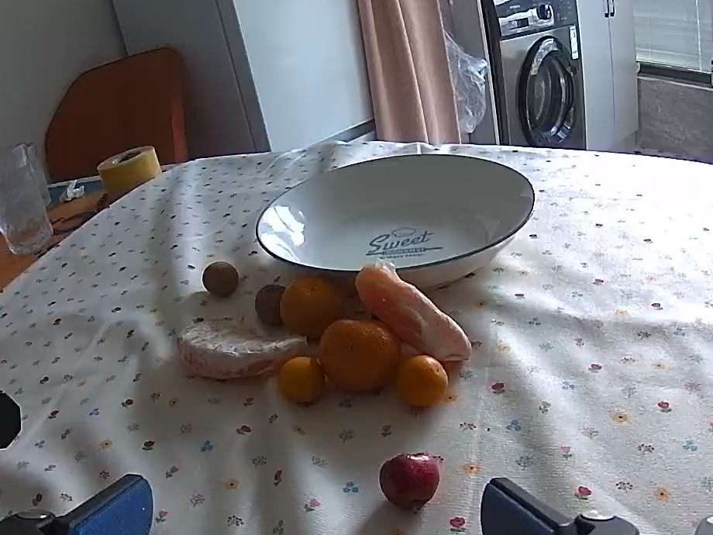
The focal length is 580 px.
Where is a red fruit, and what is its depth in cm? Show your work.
Pixel: (407, 477)
Edge pixels: (380, 482), (439, 482)
Span in the image = 439 - 380 = 59 px
Real span ≈ 2.5 cm
Distance = focal length × real span / span in the image = 580 × 2.5 / 59 = 24.6 cm
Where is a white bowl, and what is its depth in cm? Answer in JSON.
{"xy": [433, 215], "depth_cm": 44.9}
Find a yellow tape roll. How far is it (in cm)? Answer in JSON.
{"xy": [123, 173], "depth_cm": 68.4}
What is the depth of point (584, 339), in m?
0.302
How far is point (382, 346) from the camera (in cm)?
29.0
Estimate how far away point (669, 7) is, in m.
2.009
